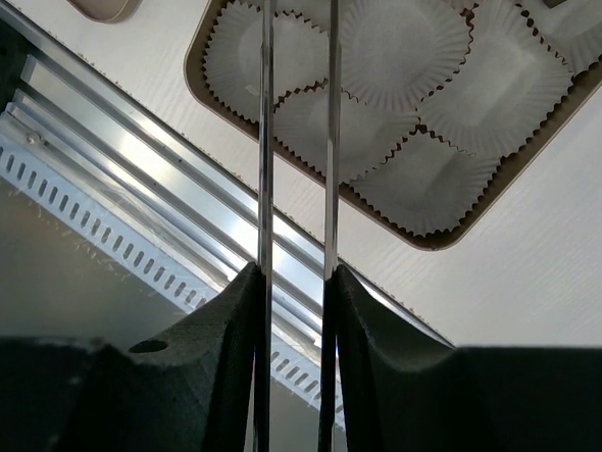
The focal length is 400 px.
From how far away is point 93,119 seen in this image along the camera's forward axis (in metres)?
0.306

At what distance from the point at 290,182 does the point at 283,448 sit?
0.264 metres

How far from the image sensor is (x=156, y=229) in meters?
0.327

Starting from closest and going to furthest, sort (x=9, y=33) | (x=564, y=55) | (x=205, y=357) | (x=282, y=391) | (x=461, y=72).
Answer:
(x=205, y=357) < (x=564, y=55) < (x=461, y=72) < (x=9, y=33) < (x=282, y=391)

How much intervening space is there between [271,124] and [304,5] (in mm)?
70

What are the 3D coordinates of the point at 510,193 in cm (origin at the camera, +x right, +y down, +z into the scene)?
(13.7, -2.1, 25.9)

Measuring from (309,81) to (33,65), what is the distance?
8.72 inches

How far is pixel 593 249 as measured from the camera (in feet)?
0.856

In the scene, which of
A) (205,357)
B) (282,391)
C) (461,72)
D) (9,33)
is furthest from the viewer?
(282,391)

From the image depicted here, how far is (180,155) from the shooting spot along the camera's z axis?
0.302 metres

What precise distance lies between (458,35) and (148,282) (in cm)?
29.7

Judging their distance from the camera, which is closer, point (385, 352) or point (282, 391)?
point (385, 352)

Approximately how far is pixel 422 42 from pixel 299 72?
72 mm

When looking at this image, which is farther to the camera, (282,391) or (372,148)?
(282,391)

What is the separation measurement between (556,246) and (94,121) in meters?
0.347

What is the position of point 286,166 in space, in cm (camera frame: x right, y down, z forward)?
(-1.1, -4.2, 28.7)

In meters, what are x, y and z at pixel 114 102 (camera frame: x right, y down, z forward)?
(-0.139, -0.092, 0.297)

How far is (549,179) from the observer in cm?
25.0

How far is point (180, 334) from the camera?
0.277ft

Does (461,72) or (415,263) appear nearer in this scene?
(461,72)

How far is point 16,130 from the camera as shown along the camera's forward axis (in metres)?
0.322

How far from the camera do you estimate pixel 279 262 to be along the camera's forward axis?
316 mm

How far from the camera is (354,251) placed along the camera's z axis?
11.77 inches
